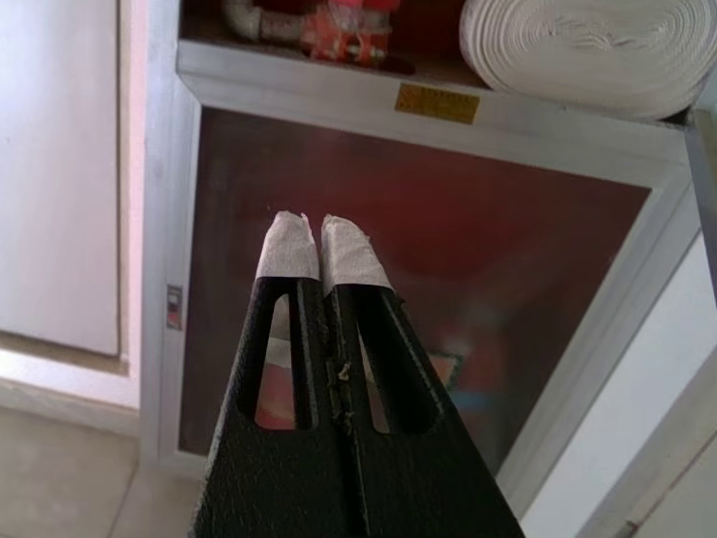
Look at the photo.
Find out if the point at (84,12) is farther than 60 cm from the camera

Yes

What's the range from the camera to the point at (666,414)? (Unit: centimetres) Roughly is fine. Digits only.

81

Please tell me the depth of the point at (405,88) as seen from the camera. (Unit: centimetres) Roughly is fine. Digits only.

74

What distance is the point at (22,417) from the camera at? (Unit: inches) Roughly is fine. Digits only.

53

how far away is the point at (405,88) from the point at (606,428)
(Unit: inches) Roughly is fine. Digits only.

22

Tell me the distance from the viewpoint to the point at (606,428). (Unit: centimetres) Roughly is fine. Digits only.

95

